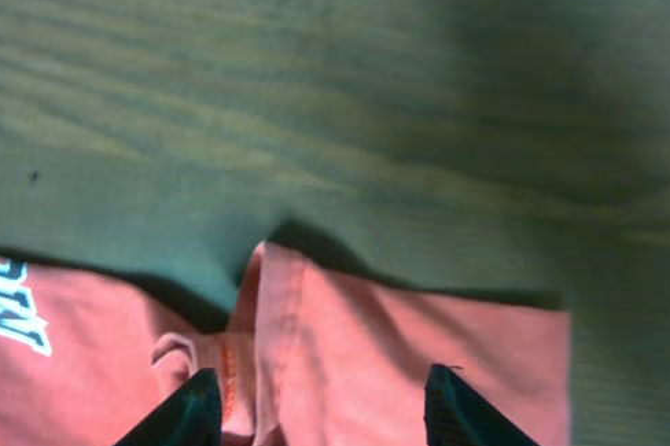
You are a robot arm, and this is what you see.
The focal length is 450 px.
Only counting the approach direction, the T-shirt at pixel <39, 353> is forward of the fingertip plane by 9.9 cm.
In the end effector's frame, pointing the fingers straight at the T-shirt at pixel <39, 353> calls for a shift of 13.7 cm left and 6.8 cm down.
